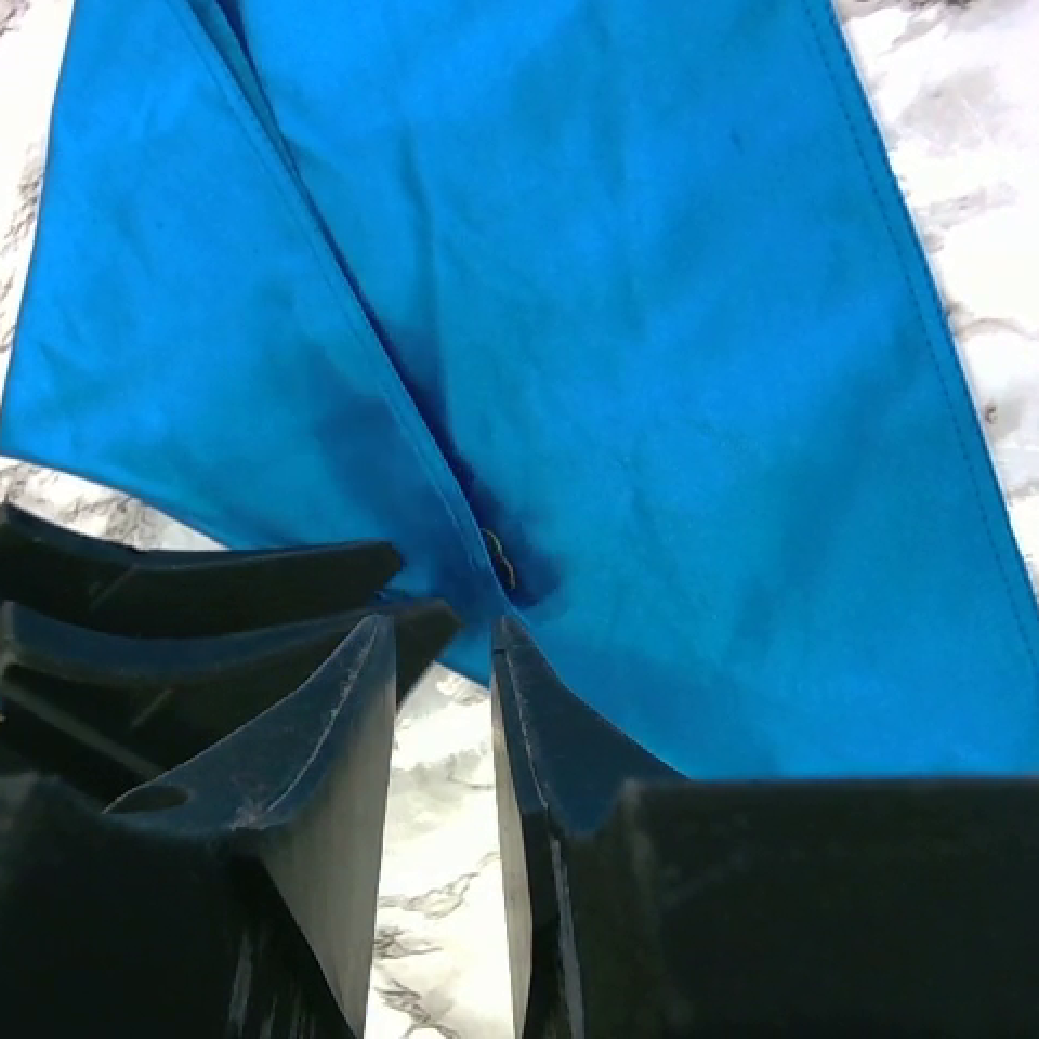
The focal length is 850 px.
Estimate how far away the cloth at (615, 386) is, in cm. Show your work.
Real size ~ 32.7 cm
Endpoints: (10, 380), (966, 391)
Size in pixels = sqrt((966 - 10)**2 + (391 - 380)**2) = 956 px
Distance from the camera = focal length * real size / size in pixels = 850 * 32.7 / 956 = 29.1 cm
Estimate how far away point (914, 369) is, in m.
0.238
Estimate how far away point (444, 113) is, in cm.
26.8
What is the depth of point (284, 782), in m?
0.079
